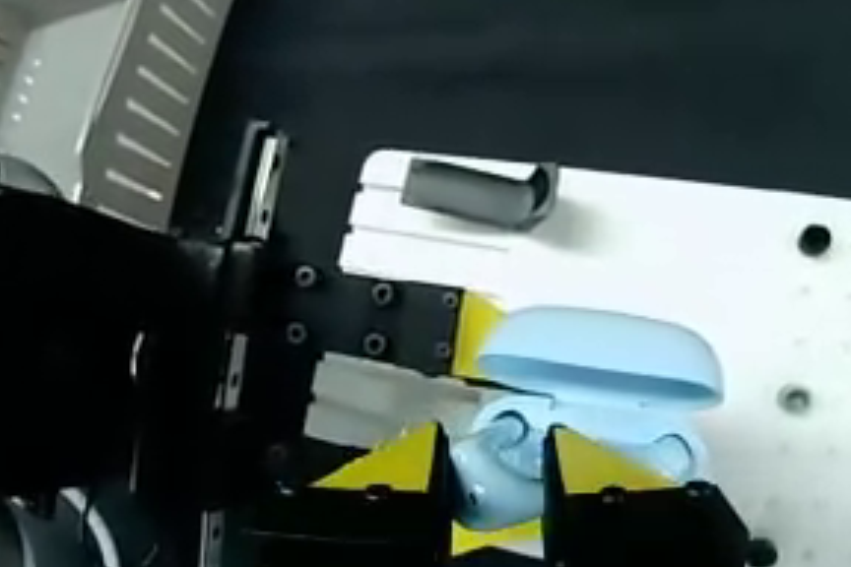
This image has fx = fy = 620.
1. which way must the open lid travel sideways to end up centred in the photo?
left
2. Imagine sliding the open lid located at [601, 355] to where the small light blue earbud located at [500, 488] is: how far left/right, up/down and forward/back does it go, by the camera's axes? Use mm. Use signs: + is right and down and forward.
(-18, 22, -9)
